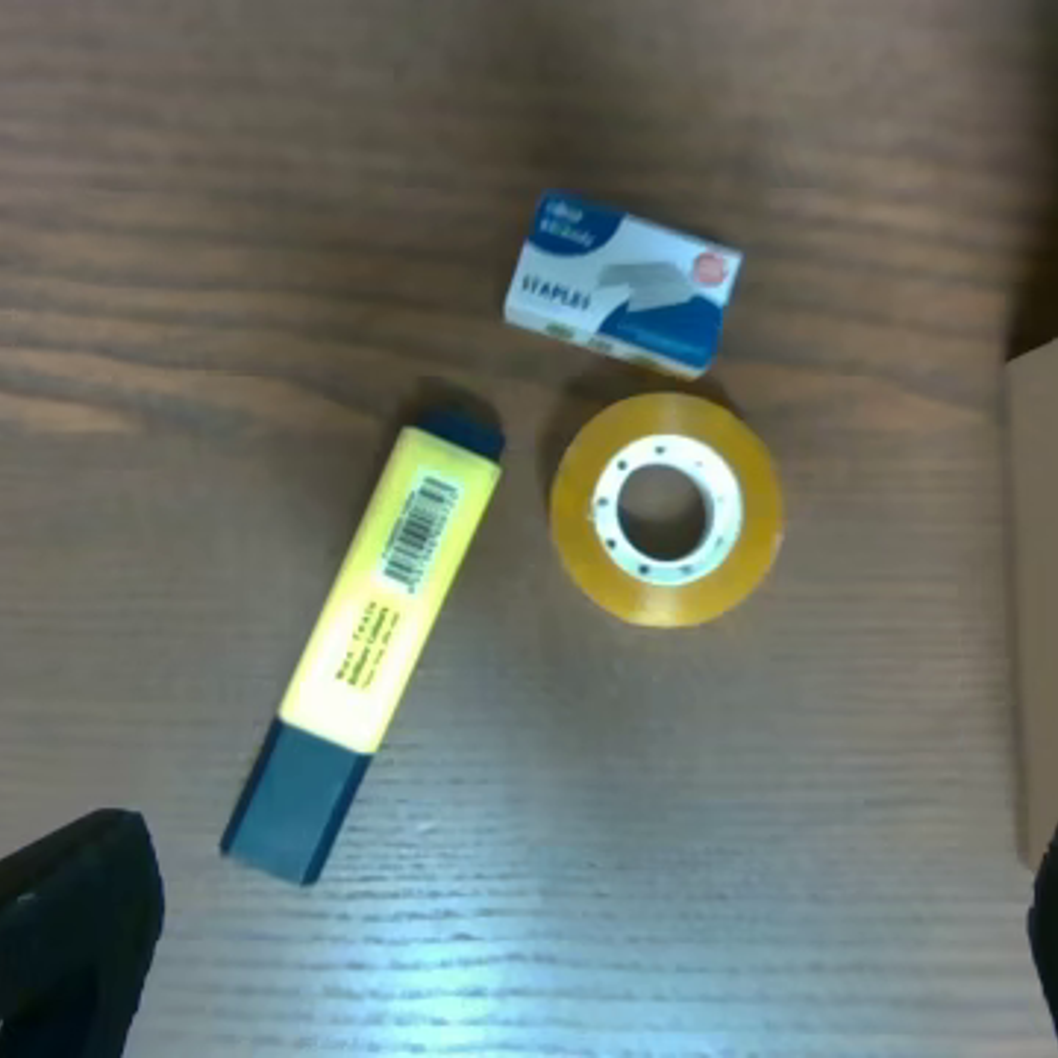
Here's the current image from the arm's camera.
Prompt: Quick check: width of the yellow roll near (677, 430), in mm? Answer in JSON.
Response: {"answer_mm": 55}

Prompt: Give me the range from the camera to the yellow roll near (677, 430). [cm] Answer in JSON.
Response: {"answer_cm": 22.7}

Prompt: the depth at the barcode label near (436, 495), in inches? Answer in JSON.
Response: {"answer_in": 8.9}

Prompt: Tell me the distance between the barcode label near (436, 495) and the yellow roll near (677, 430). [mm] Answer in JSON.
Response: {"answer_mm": 59}

